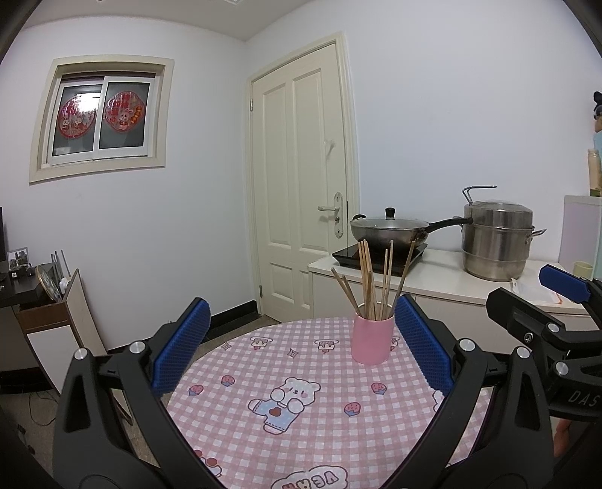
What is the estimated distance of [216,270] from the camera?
170.2 cm

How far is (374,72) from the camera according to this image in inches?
39.20

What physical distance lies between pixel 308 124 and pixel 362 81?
17.37 inches

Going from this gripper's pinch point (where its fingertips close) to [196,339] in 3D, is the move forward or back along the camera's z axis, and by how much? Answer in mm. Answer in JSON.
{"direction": "back", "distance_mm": 37}

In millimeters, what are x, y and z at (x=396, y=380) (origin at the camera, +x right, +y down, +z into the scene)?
(172, 271, 338)

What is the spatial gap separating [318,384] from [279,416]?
0.099m

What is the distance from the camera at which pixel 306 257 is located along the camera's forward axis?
1528 mm

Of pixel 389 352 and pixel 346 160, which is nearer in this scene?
pixel 389 352

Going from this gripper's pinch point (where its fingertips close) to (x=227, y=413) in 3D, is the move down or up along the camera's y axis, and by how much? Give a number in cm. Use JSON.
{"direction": "down", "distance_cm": 25.8}

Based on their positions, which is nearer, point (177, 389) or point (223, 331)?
point (177, 389)

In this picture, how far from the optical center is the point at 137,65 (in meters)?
1.002

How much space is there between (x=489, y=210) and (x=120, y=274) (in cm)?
188.2

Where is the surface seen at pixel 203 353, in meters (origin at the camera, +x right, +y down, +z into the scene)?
(-0.692, 0.849, 1.355)

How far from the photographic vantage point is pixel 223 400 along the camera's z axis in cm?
30.3

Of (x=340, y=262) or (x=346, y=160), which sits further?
(x=346, y=160)

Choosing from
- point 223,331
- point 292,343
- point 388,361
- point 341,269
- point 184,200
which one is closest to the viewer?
point 388,361

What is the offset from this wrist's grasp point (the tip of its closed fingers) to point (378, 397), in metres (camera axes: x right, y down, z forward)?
(0.128, 0.244, 0.174)

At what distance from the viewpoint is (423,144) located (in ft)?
3.044

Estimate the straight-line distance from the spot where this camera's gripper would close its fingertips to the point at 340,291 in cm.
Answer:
66.4

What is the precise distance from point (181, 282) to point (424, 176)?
1.652m

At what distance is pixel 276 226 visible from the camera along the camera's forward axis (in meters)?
1.674

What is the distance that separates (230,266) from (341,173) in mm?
1137

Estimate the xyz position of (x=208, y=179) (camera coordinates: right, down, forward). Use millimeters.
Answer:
(-697, -383, 1594)

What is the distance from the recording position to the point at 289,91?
1.404 metres

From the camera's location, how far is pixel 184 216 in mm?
1482

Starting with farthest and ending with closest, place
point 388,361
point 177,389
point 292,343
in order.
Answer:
point 292,343 > point 388,361 > point 177,389

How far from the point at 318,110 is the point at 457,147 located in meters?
0.829
